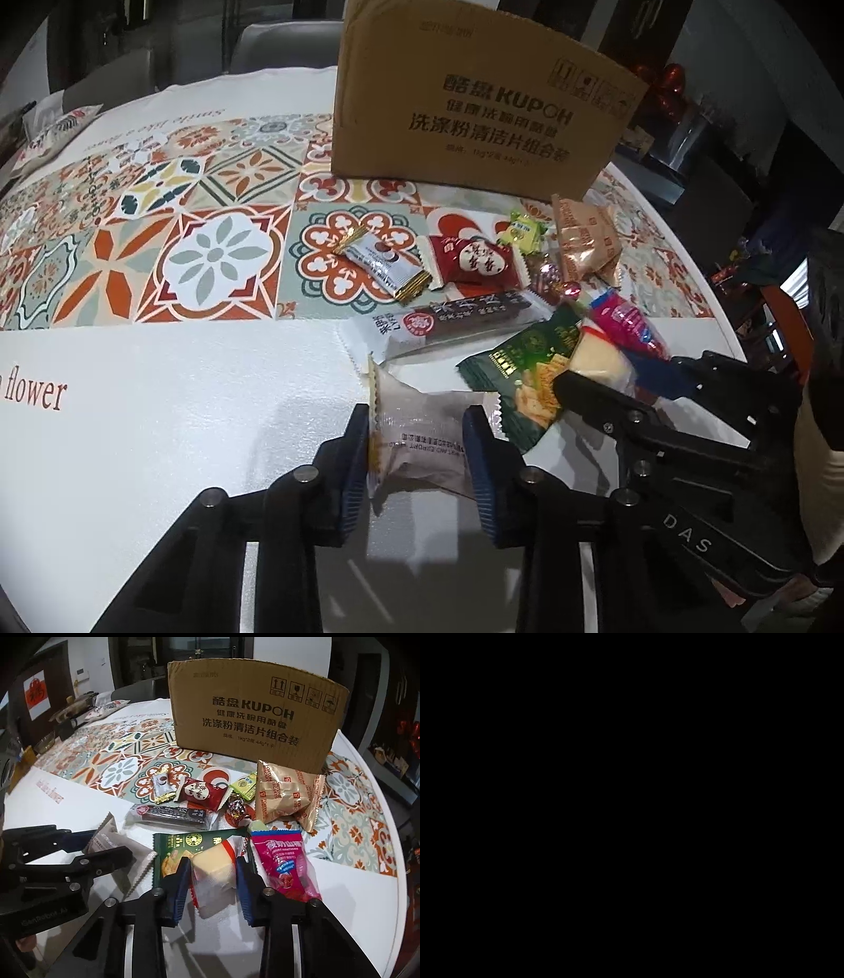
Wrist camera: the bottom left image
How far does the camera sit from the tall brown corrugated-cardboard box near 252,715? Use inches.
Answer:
about 6.6 in
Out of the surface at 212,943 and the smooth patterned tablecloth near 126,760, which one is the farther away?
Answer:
the smooth patterned tablecloth near 126,760
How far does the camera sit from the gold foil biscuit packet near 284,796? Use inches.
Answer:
about 5.7 in
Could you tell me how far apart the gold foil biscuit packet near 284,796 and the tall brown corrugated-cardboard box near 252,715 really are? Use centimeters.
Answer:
about 11.2 cm
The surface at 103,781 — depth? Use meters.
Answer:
about 0.215 m
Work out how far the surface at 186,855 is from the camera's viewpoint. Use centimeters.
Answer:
about 13.3 cm
